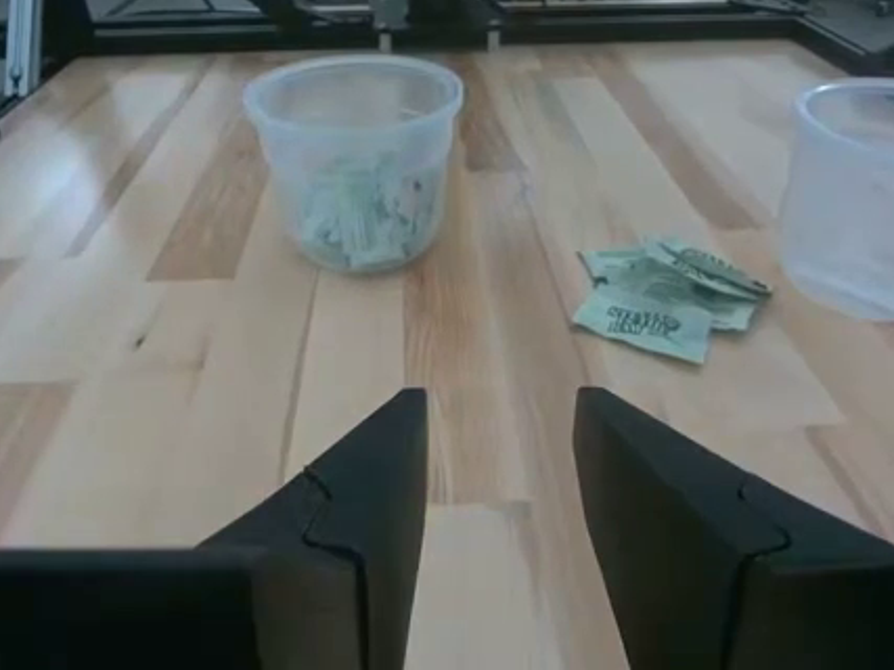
Ignoring left-right and up-down, how far ahead of the fingers along the approach axis is the pale green packet seen at (666, 327)? (in m) Tell me briefly.

It's 0.192 m.

Is the pale green packet seen at (666, 327) to the gripper's left or to its right? Tell me briefly.

Looks like right.

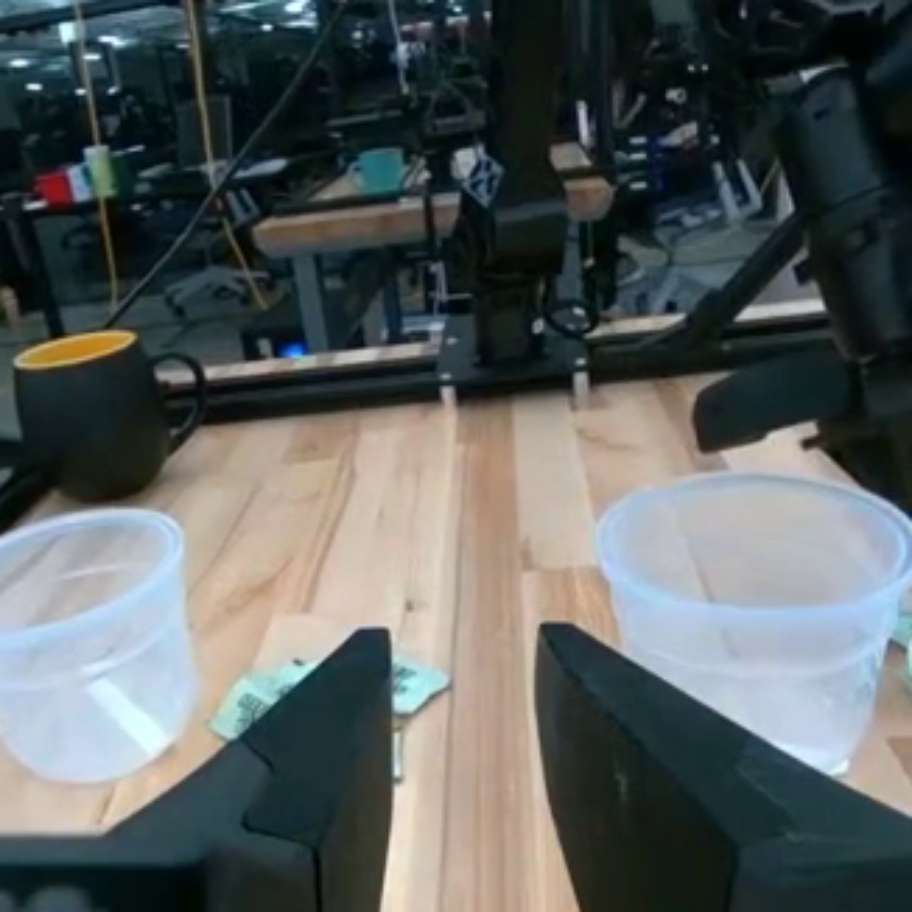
Ignoring left-right and up-down, how far ahead of the fingers along the approach axis is the cup seen at (759, 566)? (in m) Tell me briefly.

It's 0.207 m.

Is the cup seen at (759, 566) to the gripper's left or to its right? Tell me briefly.

Looks like right.

